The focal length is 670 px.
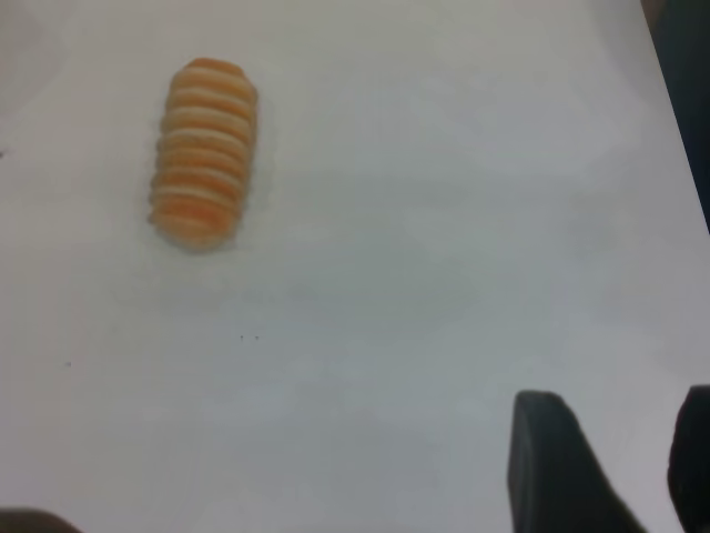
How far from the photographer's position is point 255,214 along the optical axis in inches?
18.80

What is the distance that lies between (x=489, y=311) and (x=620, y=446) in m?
0.115

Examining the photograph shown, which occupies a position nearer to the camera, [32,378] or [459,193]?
[32,378]

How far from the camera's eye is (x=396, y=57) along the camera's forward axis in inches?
21.54

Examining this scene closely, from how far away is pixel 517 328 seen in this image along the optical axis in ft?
1.483

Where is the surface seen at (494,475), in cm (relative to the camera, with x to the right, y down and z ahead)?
(8.7, 12.3, 41.0)

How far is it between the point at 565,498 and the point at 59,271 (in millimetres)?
424

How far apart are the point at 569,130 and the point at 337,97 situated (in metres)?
0.181

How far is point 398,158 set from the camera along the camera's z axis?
1.659ft

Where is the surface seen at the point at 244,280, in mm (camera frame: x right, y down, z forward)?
(-71, 6, 455)

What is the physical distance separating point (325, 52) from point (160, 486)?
1.144ft

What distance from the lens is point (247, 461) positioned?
405 mm

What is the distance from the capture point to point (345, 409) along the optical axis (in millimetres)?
422

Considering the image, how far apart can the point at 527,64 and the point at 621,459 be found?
31.4 centimetres

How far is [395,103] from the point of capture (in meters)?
0.527

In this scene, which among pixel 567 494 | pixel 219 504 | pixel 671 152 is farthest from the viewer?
pixel 671 152

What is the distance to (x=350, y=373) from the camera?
0.432 meters

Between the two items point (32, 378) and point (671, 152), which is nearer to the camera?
point (32, 378)

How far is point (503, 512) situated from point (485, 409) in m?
0.061

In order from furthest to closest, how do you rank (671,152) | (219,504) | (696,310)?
(671,152) → (696,310) → (219,504)

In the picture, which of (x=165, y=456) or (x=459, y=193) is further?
(x=459, y=193)

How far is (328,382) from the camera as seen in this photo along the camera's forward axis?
1.406 feet

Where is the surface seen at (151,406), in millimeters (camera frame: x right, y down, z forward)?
(-121, 83, 415)
